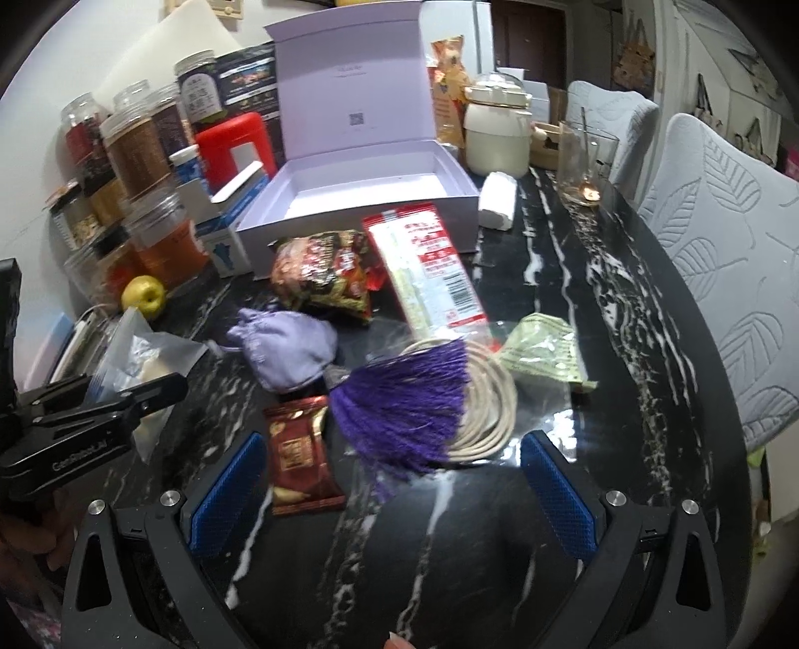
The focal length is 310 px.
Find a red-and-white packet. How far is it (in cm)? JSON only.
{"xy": [430, 260], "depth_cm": 21.5}
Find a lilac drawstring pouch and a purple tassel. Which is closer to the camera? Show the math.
Lilac drawstring pouch: at (285, 350), depth ≈ 17.8 cm
Purple tassel: at (405, 405), depth ≈ 15.6 cm
Compare the depths: 15.6 < 17.8
Closer: purple tassel
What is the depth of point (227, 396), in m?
0.198
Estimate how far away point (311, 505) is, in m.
0.144
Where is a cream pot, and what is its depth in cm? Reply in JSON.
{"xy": [497, 133], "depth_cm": 32.1}
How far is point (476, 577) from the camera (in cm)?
11.4
